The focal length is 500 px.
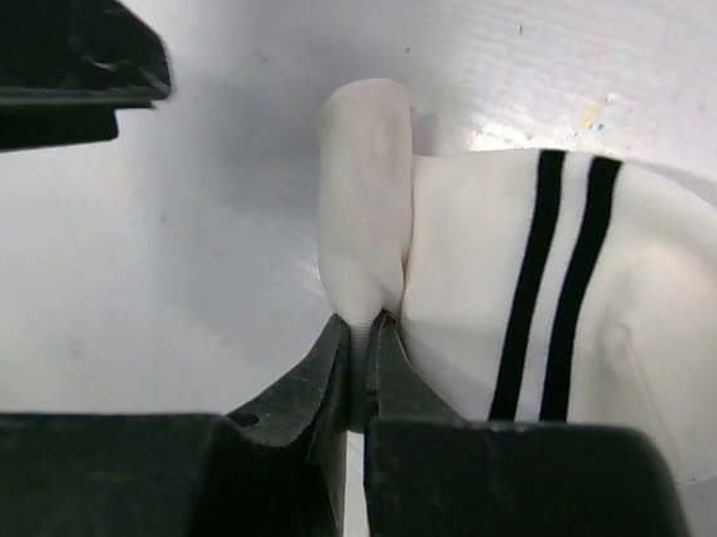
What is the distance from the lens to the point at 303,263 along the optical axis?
6.88 inches

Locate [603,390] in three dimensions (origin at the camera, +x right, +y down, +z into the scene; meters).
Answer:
(0.061, 0.030, 0.120)

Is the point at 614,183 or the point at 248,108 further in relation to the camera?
the point at 248,108

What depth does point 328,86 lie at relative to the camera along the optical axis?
172 millimetres

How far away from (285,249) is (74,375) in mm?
144

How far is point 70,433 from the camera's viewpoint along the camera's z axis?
1.35 inches

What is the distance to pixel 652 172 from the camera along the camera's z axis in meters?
0.118

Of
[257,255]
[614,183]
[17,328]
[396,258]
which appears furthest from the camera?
[17,328]

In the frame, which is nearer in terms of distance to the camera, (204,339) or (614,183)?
(614,183)

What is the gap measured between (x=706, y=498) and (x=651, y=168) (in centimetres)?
7.9

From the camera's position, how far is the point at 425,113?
152 mm

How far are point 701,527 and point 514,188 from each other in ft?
0.304

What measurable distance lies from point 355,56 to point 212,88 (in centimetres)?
6.7

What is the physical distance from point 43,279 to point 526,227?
0.810ft

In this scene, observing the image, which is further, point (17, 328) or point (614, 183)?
point (17, 328)

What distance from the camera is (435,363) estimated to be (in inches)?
5.69

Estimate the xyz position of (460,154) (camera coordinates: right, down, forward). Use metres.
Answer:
(0.029, -0.033, 0.142)

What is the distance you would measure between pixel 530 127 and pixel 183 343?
0.154 metres

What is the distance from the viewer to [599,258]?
12.2 cm

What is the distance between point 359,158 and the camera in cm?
13.3

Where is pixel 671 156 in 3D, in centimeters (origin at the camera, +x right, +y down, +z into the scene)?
(7.6, -2.7, 11.7)

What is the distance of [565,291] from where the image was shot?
4.97 inches

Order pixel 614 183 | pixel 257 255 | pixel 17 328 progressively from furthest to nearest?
pixel 17 328 → pixel 257 255 → pixel 614 183
